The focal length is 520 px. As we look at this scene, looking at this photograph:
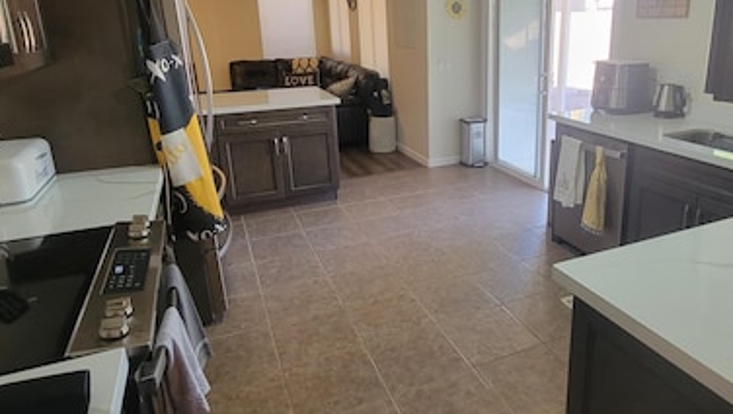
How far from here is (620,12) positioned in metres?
3.15

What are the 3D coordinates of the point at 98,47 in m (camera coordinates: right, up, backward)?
(-1.09, 0.67, -2.29)

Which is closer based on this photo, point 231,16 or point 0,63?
point 0,63

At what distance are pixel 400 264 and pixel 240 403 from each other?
132 centimetres

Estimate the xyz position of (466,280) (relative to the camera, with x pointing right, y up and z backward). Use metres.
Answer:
(0.61, -0.42, -3.04)

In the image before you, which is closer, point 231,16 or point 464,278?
point 464,278

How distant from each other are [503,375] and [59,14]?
2.35 metres

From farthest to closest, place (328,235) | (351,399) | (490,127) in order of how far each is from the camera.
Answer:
(490,127) > (328,235) > (351,399)

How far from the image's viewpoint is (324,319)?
2.81 metres

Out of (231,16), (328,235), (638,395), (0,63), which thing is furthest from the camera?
(231,16)

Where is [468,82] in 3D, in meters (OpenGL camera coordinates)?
(1.07, 1.28, -5.11)

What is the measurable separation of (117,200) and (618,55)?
120 inches

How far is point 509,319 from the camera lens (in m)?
2.63

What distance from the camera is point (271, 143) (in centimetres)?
416

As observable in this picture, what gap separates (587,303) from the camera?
3.71 feet

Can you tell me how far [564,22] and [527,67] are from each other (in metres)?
0.61

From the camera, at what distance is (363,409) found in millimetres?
2178

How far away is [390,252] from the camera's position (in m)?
3.47

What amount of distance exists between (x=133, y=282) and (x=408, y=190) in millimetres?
3423

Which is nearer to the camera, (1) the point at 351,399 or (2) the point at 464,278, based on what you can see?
(1) the point at 351,399

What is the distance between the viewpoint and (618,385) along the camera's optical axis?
111 centimetres

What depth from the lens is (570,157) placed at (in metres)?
2.95

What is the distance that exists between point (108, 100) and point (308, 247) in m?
1.65
